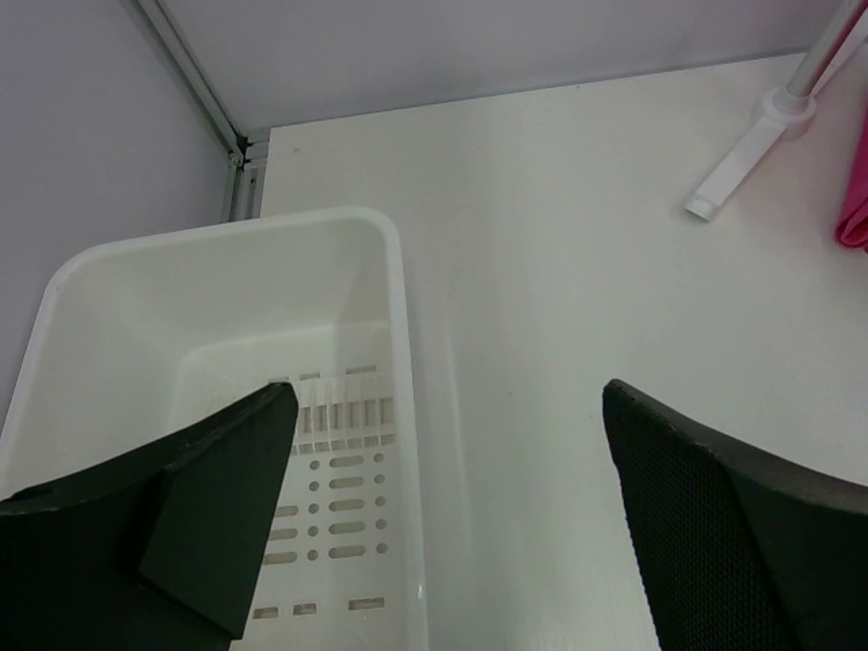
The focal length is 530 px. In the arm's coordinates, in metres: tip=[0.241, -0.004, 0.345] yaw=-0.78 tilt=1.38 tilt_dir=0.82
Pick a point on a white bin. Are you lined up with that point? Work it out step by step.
White bin: at (219, 235)
Spot straight below the gripper: (495, 543)
Offset right in the image ≈ -0.198 m
Offset up in the image ≈ 0.201 m
Image right, in the arm's axes = (cos(yaw), sin(yaw)) = (cos(-0.78), sin(-0.78)) = (0.711, -0.703)
Image up, in the arm's axes = (-sin(yaw), cos(yaw)) = (0.703, 0.711)
Move = offset right × image right + offset up × image up = -0.198 × (0.711, -0.703) + 0.201 × (0.703, 0.711) = (0.001, 0.282) m
New position = tip + move = (0.241, -0.004) + (0.001, 0.282) = (0.242, 0.278) m
Distance to move = √(0.001² + 0.282²) = 0.282 m
Lined up (within 0.02 m)? 0.282 ≥ 0.02, so no
